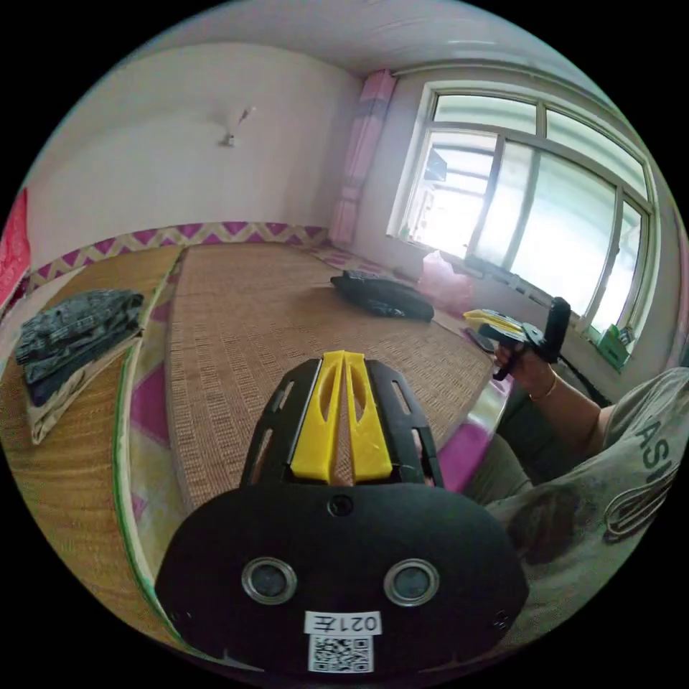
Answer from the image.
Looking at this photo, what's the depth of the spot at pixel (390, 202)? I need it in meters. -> About 1.457 m
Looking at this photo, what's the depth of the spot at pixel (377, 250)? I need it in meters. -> About 1.698 m
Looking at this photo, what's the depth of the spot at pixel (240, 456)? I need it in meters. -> About 0.240 m
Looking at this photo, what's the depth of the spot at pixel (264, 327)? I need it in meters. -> About 0.521 m
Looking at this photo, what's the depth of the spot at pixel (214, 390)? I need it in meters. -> About 0.317 m
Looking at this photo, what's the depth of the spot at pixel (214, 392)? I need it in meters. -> About 0.314 m
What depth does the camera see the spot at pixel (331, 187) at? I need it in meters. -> About 1.683 m
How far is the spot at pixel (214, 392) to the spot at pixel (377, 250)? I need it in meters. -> About 1.760 m
